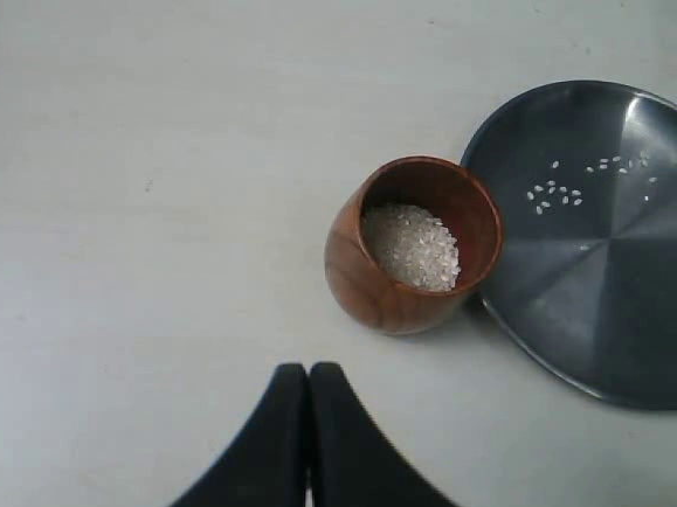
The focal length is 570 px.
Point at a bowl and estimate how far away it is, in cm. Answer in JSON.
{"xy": [394, 308], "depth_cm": 25.3}
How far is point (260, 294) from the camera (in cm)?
30.8
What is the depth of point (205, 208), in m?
0.321
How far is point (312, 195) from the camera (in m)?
0.334
